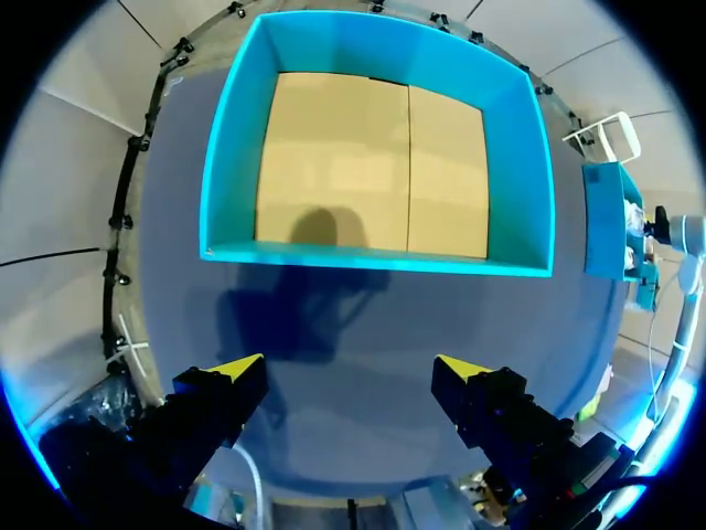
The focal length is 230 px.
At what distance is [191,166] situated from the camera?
27.1 centimetres

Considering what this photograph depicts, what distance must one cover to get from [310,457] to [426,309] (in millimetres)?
386

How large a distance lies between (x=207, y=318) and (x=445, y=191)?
0.411 meters

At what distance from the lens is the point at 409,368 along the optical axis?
1.160 feet

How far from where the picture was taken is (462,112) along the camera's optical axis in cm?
30.0

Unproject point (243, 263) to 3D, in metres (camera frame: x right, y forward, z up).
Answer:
(-0.151, 0.303, 0.010)

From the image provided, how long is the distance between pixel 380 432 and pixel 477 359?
23.1 cm

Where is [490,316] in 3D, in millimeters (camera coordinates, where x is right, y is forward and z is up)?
(249, 359, -82)

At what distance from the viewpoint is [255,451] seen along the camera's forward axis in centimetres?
35.4

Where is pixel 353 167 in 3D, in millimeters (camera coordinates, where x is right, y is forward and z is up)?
(3, 299, 141)

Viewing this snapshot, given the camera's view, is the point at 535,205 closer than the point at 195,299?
Yes

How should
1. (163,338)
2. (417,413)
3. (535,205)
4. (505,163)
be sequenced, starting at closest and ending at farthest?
(535,205) < (505,163) < (163,338) < (417,413)

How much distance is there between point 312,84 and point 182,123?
0.228m

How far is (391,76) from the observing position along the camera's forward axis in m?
0.268

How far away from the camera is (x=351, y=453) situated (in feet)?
1.221

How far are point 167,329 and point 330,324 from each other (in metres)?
0.291

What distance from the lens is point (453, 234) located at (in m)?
0.327

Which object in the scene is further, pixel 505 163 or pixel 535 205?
pixel 505 163

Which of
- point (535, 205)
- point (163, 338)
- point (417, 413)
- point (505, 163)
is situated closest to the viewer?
point (535, 205)

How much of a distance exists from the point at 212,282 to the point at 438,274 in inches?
13.34

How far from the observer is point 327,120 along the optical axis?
283 millimetres

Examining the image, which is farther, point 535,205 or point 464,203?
point 464,203

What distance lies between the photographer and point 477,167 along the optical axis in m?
0.317
